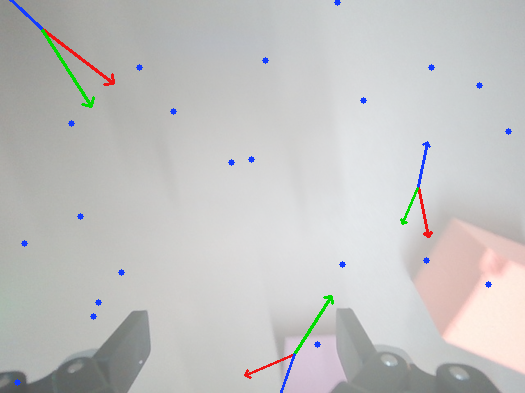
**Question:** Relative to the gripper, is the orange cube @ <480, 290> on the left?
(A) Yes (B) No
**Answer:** B

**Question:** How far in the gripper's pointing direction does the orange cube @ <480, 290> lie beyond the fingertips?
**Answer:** 0.010 m

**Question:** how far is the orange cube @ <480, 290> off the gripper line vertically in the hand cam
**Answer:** up: 0.007 m

